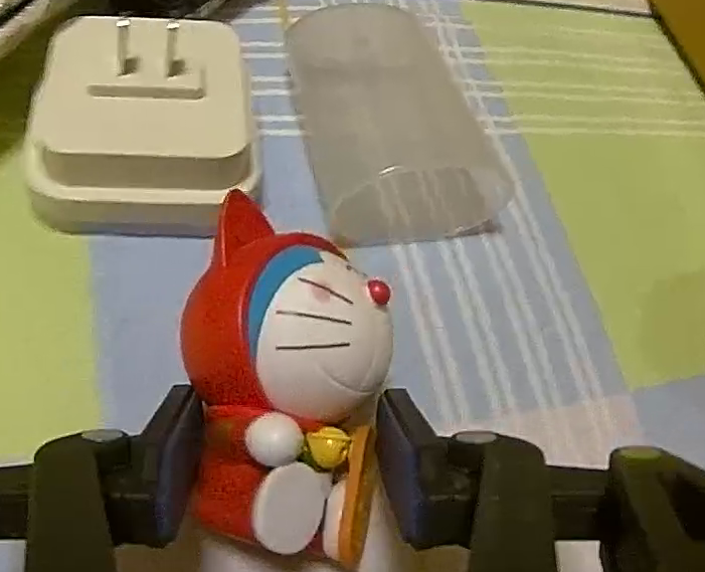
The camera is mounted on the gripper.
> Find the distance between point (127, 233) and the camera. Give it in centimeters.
19.7 cm
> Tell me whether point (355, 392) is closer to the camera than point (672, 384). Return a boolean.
true
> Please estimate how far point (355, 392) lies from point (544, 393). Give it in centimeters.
8.3 cm
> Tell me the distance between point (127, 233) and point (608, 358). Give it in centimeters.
14.5 cm
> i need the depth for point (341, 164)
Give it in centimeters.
22.8 cm
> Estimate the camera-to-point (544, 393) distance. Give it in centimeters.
20.6 cm
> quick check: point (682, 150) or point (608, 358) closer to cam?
point (608, 358)
